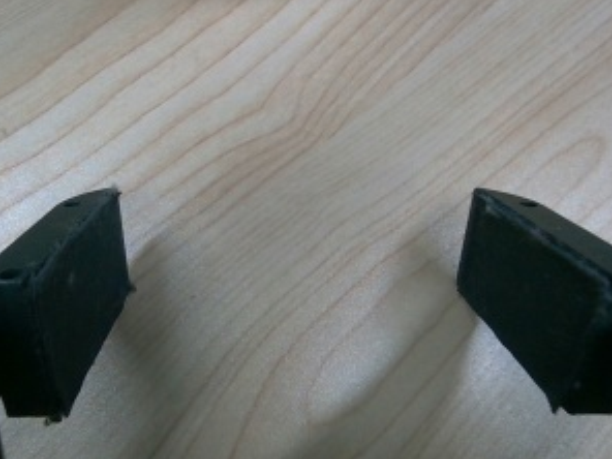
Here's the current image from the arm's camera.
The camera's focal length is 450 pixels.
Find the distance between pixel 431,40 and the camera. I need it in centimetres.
13.4
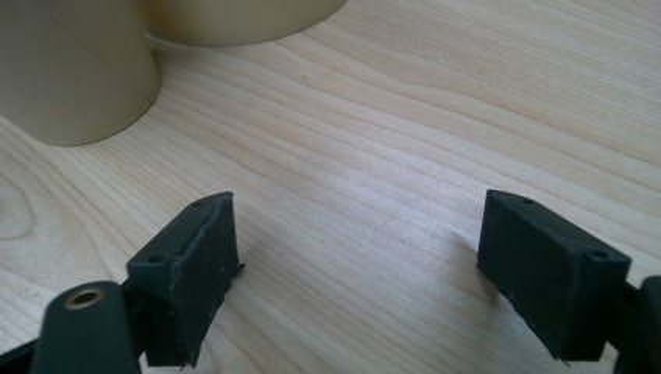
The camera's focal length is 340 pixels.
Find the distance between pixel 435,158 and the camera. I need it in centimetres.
12.4
